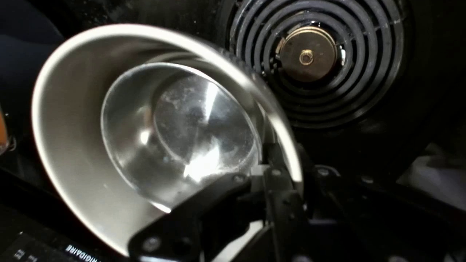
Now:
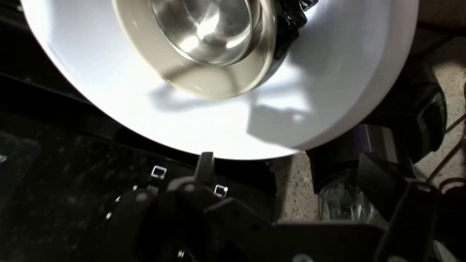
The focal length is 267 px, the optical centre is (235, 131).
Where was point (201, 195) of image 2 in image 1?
on the gripper
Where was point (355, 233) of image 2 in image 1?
on the gripper
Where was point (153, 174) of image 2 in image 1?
out of view
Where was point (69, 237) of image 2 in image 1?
out of view
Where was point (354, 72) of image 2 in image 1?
out of view
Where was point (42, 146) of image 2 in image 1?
out of view
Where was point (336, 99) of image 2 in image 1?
out of view
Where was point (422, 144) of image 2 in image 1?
out of view
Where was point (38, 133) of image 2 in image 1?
out of view
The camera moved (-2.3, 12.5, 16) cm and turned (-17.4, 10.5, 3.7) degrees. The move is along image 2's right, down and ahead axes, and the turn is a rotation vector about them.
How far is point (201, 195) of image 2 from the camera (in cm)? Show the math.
In image 1: it moves with the camera, so can't triangulate
Estimated depth: about 11.0 cm
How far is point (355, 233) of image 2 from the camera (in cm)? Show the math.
In image 1: it moves with the camera, so can't triangulate
Estimated depth: about 9.1 cm
